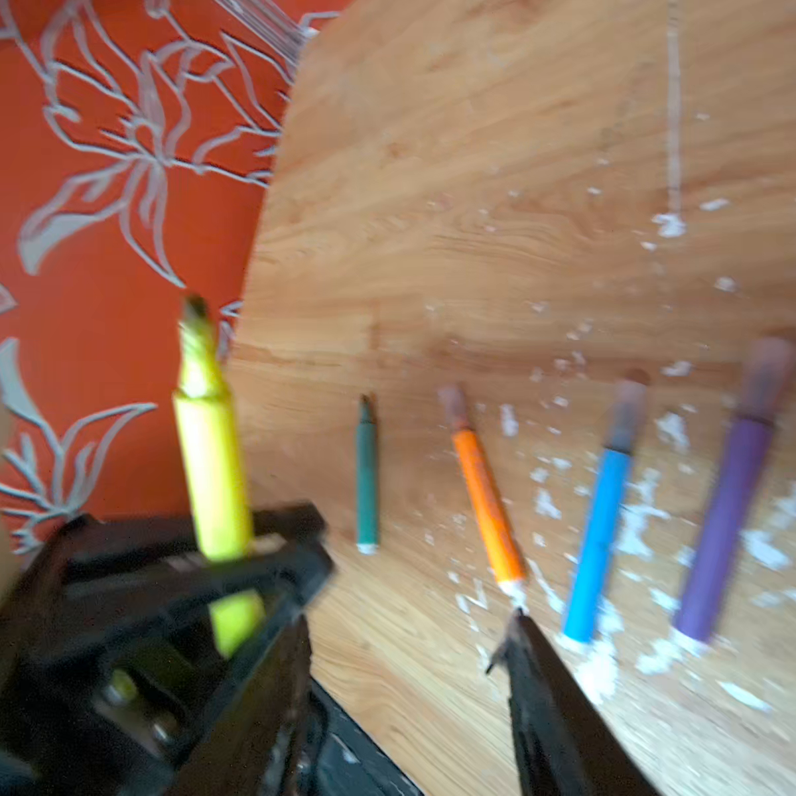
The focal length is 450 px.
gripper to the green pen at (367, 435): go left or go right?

Going by the photo, left.

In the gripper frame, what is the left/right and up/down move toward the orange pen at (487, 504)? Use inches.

The gripper should go 2.1 in right and 4.0 in down.

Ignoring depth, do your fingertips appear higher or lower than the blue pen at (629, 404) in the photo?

In the photo, the fingertips appear lower than the blue pen at (629, 404).

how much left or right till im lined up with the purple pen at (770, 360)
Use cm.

About 16.7 cm right, I think.

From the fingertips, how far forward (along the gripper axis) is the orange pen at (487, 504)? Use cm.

15.8 cm forward.

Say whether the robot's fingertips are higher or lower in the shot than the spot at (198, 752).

The robot's fingertips are higher in the shot.

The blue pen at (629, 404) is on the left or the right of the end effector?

Right, judging by the image.

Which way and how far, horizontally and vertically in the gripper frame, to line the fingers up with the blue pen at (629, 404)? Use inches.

The sideways and vertical offset from the gripper's axis to the blue pen at (629, 404) is 4.8 in right and 1.1 in down.

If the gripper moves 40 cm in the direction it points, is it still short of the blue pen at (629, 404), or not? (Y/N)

N.

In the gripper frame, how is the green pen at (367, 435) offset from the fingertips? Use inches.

Measured from the fingertips in the end effector's frame, the green pen at (367, 435) lies 1.2 in left, 4.6 in down and 10.2 in forward.

